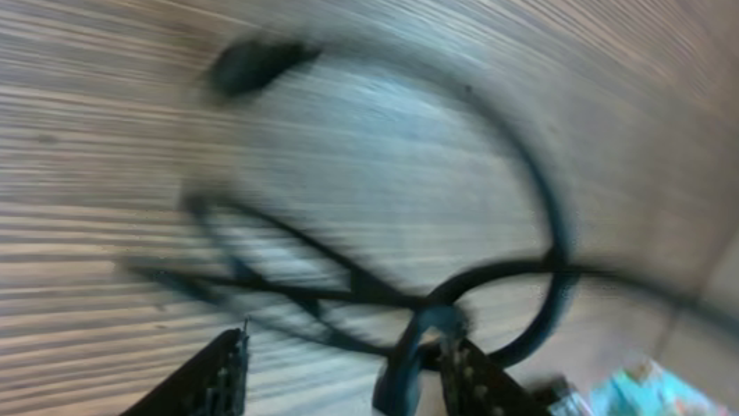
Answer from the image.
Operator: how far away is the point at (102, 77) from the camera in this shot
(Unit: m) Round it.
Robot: I'd say 0.14 metres.
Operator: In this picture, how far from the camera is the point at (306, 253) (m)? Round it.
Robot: Maybe 0.22 metres.
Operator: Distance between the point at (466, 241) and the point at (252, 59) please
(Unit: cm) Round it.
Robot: About 19 centimetres apart.
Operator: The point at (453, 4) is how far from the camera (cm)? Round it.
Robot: I'd say 20 centimetres.
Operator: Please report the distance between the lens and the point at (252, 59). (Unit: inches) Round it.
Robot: The camera is 6 inches from the point at (252, 59).
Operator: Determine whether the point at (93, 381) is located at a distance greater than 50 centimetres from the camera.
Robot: no
